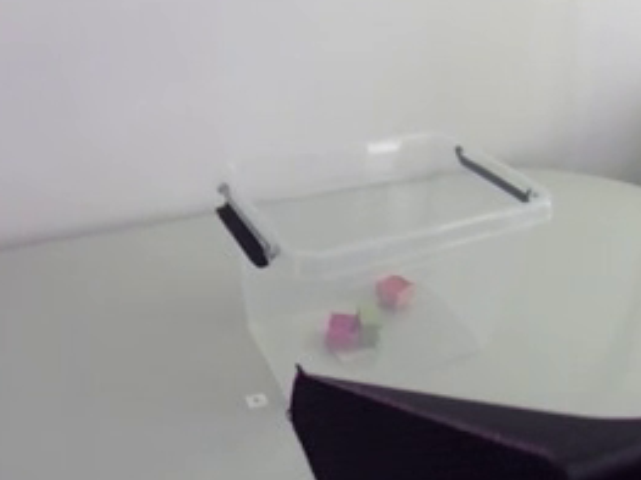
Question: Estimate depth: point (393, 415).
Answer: approx. 0.084 meters

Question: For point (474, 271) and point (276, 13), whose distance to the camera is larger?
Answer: point (276, 13)

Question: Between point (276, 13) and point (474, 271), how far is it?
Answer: approx. 0.454 meters

